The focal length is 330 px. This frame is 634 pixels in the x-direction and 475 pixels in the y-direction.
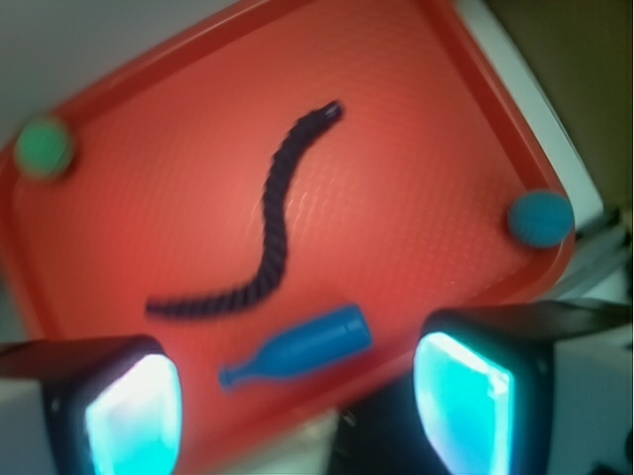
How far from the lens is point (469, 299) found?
9.50 inches

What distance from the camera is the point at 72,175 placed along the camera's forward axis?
259mm

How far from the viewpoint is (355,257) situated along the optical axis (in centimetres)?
24.6

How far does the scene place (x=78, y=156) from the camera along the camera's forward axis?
0.259 meters

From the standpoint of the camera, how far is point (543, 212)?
0.211m

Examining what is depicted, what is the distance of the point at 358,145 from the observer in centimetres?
25.1

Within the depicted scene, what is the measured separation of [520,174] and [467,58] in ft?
0.328

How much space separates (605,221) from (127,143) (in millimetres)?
393

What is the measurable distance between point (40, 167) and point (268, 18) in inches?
8.59

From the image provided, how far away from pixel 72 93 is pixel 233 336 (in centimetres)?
23.9

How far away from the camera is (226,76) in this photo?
25.8cm

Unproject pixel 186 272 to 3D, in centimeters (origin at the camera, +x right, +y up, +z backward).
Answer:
(-8.8, -2.3, -25.0)

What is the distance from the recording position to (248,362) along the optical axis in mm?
232

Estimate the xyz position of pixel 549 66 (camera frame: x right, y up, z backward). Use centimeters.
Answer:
(19.9, 14.1, -24.0)

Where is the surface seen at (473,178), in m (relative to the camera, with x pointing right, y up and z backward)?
(0.132, 0.049, -0.247)

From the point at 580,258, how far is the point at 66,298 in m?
0.408

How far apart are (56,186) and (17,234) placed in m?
0.054

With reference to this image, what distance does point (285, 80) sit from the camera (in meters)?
0.256
